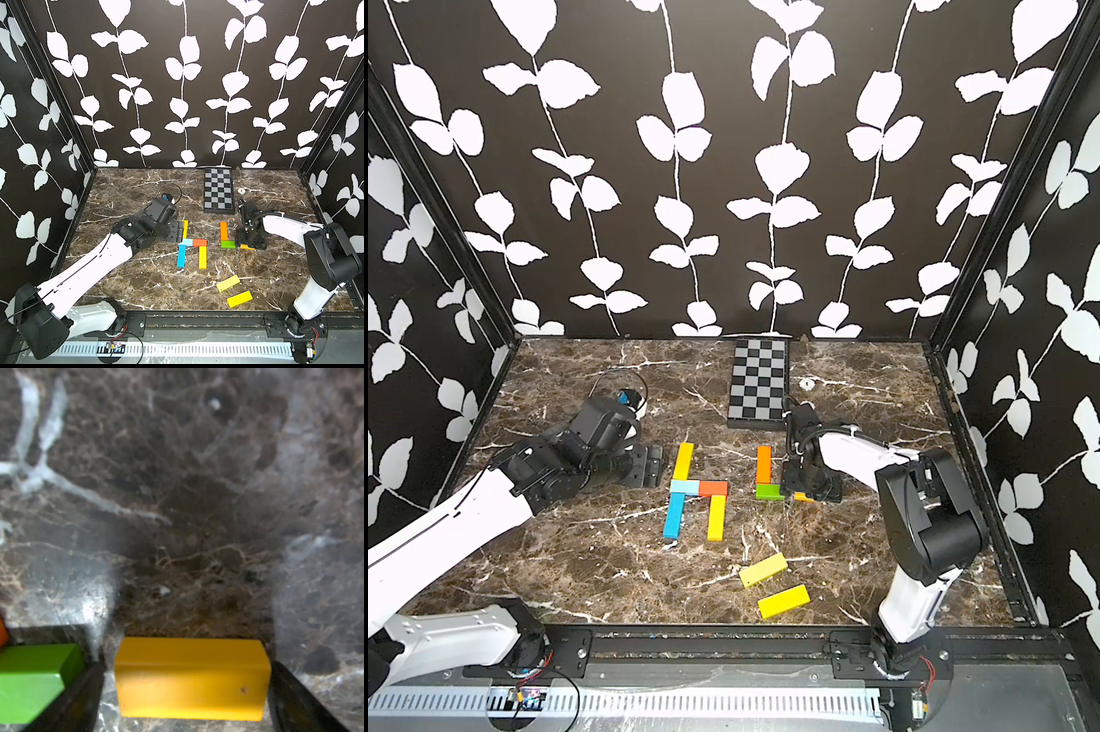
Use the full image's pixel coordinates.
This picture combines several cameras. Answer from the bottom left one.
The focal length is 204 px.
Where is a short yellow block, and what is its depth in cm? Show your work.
Pixel: (189, 678)
Edges: (114, 676), (270, 680)
Apparent size = sqrt((270 - 114)^2 + (680 - 676)^2) = 156 px
True size ≈ 6.0 cm
Distance = focal length * true size / apparent size = 204 * 6.0 / 156 = 7.8 cm
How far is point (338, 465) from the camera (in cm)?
6.6
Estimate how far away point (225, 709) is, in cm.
8.3
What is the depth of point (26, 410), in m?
0.06
